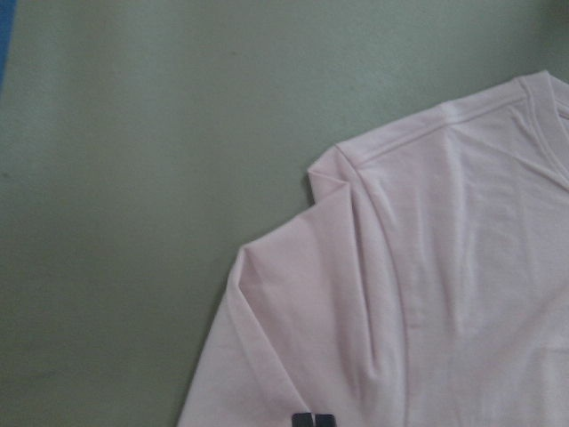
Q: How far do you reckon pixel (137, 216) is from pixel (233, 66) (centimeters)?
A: It's about 9.9 centimeters.
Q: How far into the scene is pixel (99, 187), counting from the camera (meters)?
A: About 0.202 meters from the camera.
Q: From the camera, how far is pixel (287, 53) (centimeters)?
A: Depth: 23.9 centimeters.
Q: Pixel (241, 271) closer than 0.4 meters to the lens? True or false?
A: True
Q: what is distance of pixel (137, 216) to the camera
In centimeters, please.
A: It's about 20.1 centimeters away.
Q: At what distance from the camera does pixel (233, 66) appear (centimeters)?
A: The camera is 23.1 centimeters from pixel (233, 66).
